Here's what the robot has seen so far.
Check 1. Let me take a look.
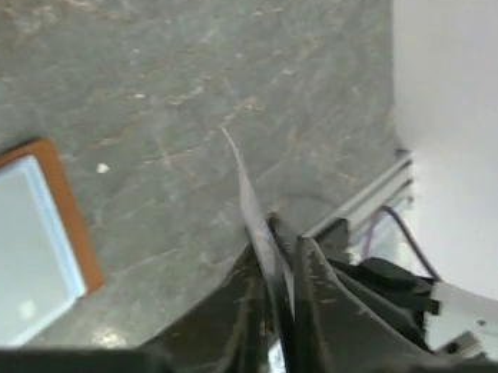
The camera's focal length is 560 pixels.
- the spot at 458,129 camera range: 0.73 m.
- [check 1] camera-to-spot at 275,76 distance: 0.50 m.
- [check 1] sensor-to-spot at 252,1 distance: 0.46 m.
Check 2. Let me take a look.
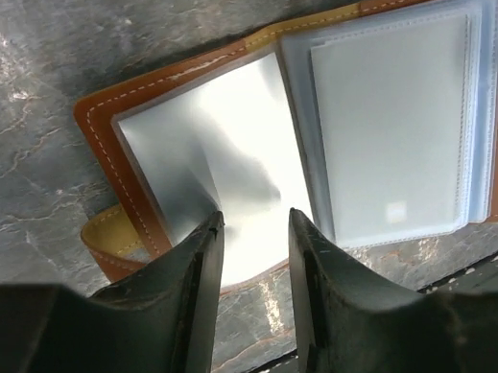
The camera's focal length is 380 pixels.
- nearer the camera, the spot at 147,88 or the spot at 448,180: The spot at 147,88.
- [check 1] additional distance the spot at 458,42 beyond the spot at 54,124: 0.35 m.
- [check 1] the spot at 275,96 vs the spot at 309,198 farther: The spot at 309,198.
